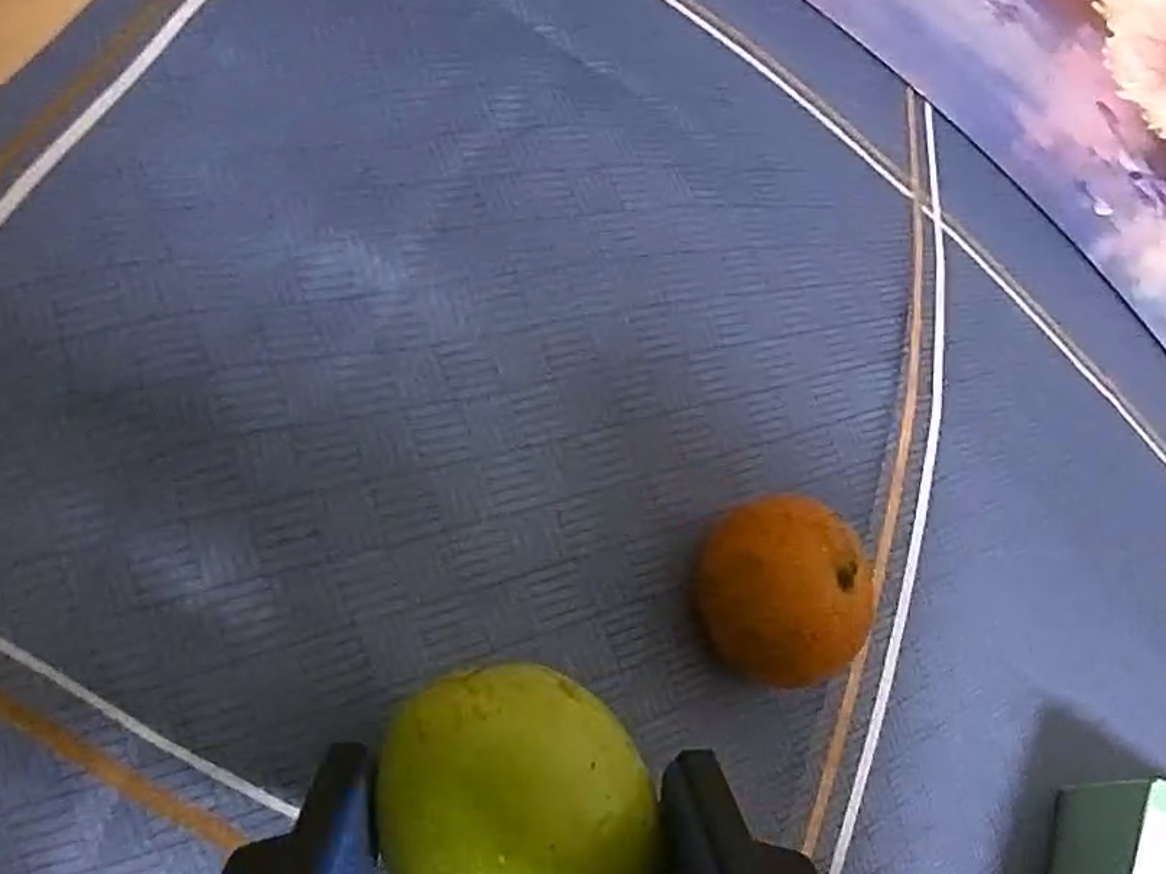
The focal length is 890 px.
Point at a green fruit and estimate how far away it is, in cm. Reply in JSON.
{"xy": [515, 798], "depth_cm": 10.3}
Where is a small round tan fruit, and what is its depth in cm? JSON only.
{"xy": [780, 569], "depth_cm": 15.1}
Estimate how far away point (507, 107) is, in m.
0.18
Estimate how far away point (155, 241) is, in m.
0.14
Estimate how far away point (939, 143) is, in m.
0.26
